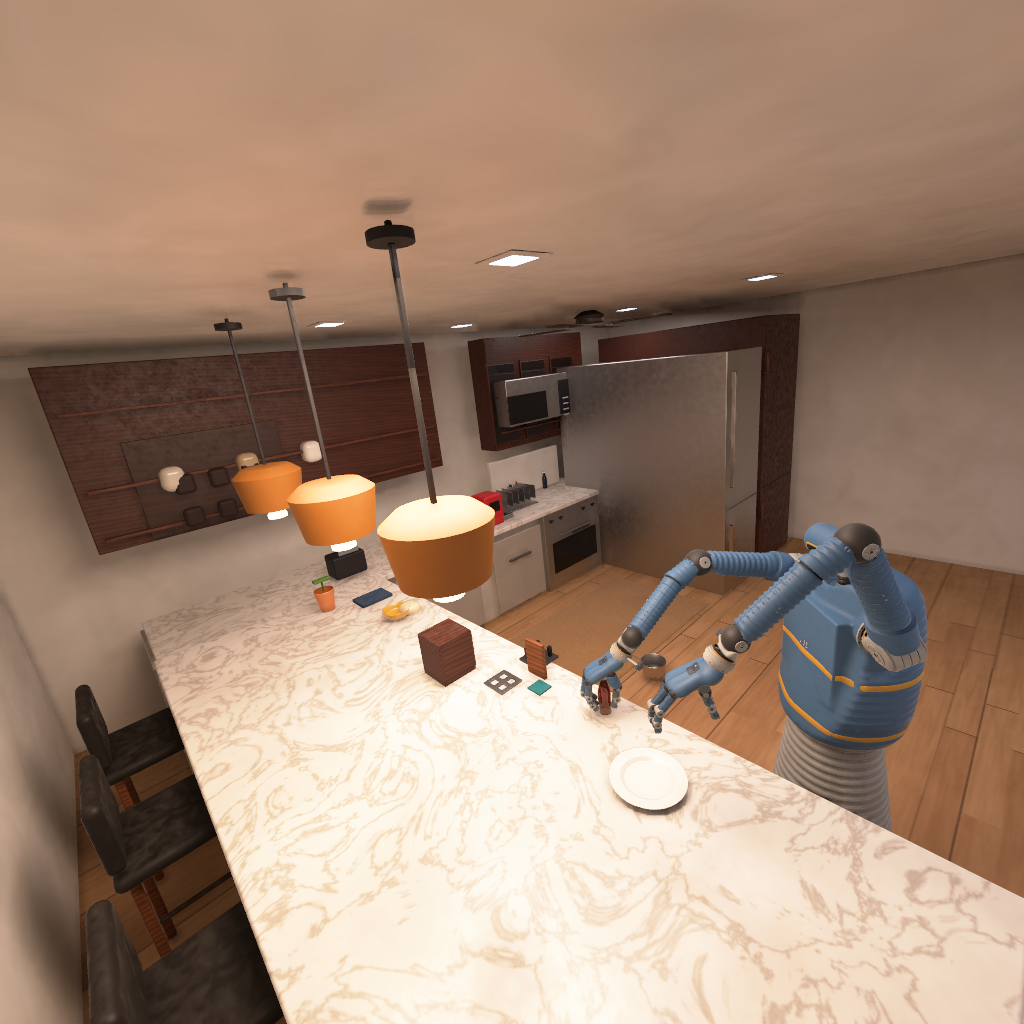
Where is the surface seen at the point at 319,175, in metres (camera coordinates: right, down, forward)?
(-0.380, -0.665, 0.955)

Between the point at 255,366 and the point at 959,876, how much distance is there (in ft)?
13.506

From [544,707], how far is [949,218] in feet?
9.055

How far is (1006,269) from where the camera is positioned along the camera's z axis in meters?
3.920

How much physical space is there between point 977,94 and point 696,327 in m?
4.150

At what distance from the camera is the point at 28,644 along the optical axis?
321.0 centimetres

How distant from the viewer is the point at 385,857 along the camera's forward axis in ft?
4.894

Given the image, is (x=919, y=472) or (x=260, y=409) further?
(x=919, y=472)

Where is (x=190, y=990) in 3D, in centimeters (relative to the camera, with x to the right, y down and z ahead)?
(-92.1, 137.1, 138.5)

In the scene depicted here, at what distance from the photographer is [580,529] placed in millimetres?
5202

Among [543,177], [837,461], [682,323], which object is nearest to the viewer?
[543,177]

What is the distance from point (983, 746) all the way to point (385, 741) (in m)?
3.233

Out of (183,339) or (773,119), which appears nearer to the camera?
(773,119)

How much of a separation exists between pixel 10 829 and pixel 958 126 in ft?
12.372

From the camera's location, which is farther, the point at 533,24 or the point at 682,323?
the point at 682,323

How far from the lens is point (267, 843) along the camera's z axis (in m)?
1.584

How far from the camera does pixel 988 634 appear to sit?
3.604 m

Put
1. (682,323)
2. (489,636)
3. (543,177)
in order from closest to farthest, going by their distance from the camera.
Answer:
(543,177) → (489,636) → (682,323)

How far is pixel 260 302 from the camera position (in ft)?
7.210

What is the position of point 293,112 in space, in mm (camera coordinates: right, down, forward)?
(-329, -602, 729)

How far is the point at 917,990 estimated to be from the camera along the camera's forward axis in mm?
1059

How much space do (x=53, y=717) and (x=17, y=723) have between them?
100.9cm

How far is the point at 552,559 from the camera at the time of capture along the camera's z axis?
4.991m
